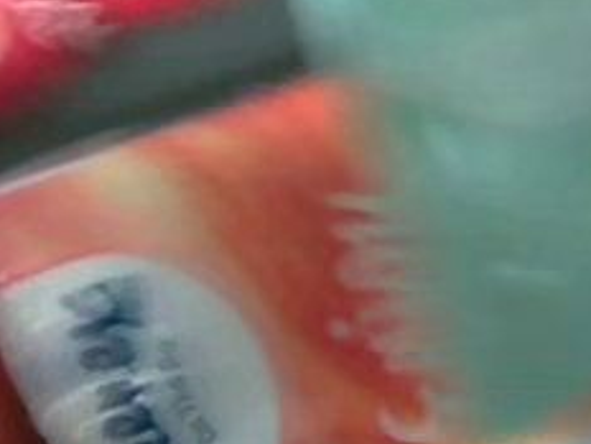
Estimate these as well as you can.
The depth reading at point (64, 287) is 9.4 centimetres.
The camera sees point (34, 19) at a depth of 10.3 centimetres.
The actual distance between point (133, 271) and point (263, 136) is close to 2.0 centimetres.
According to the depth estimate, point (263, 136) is 9.6 centimetres from the camera.
